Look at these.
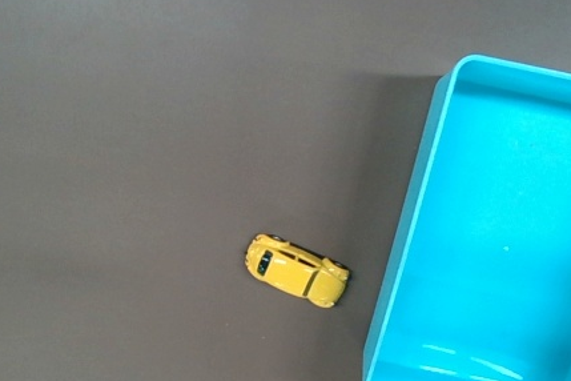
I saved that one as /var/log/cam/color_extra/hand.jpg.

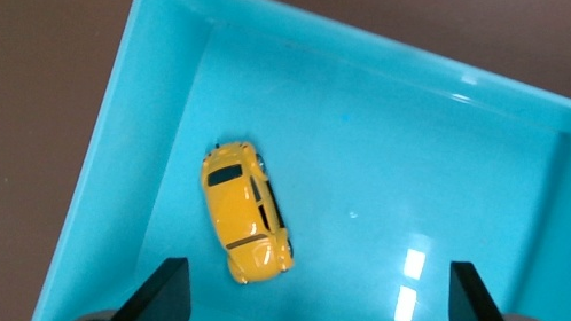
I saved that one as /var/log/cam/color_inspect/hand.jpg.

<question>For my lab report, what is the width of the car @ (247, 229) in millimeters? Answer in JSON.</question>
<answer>{"result_mm": 45}</answer>
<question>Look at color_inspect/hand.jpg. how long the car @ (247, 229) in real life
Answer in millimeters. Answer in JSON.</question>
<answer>{"result_mm": 103}</answer>
